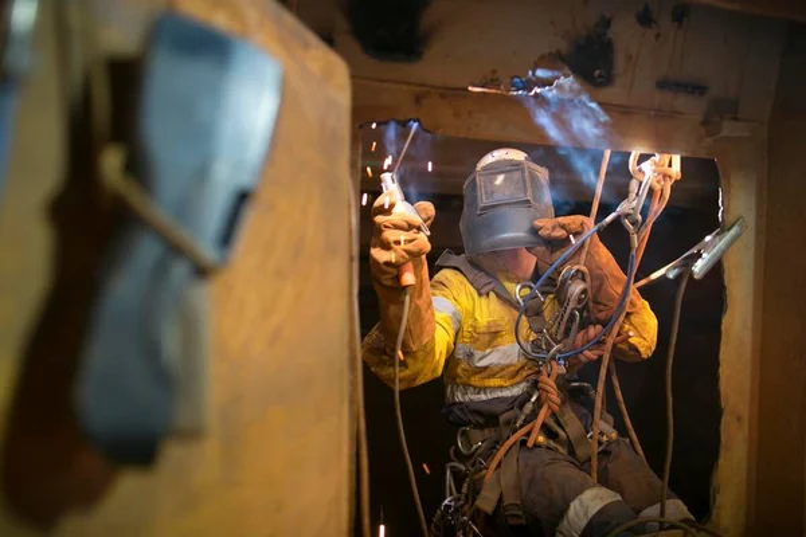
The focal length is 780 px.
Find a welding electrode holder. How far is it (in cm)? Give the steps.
Location: (410, 211)
Edges: (391, 172), (413, 285)
Size in the image = sqrt((413 - 391)^2 + (285 - 172)^2) = 115 px
True size: about 23.7 cm
Depth = focal length * true size / size in the image = 780 * 23.7 / 115 = 160.7 cm
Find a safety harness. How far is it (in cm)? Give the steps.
Location: (552, 430)
Edges: (464, 255), (525, 521)
Size in the image = sqrt((525 - 464)^2 + (521 - 255)^2) = 273 px
True size: about 71.6 cm
Depth = focal length * true size / size in the image = 780 * 71.6 / 273 = 204.6 cm
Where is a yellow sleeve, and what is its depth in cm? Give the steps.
Location: (431, 348)
Edges: (384, 381), (468, 283)
Size in the image = sqrt((468 - 384)^2 + (381 - 283)^2) = 129 px
True size: about 32.1 cm
Depth = focal length * true size / size in the image = 780 * 32.1 / 129 = 194.1 cm
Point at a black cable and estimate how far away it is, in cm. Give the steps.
Location: (669, 388)
Edges: (661, 514), (685, 270)
Size in the image = sqrt((685 - 661)^2 + (514 - 270)^2) = 245 px
True size: about 56.4 cm
Depth = focal length * true size / size in the image = 780 * 56.4 / 245 = 179.6 cm
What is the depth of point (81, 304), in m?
0.901
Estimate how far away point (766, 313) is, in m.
1.793
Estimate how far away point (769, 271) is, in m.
1.788
